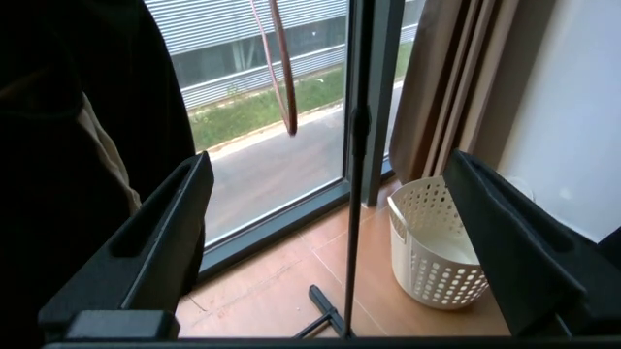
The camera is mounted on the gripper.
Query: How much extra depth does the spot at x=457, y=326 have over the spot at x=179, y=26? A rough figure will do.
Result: approx. 0.24 m
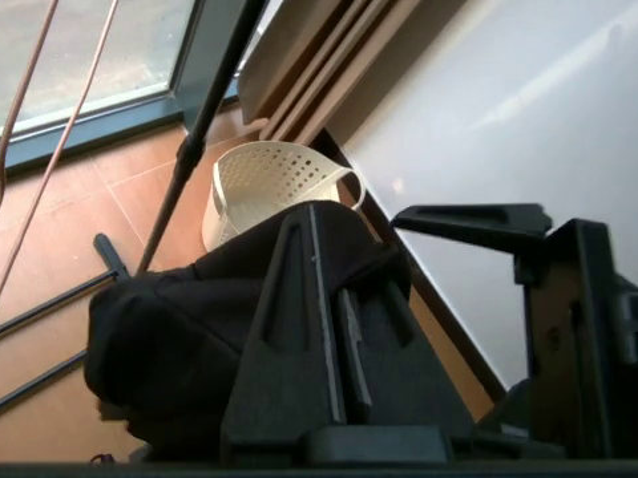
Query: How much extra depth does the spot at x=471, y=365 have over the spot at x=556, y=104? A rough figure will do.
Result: approx. 0.49 m
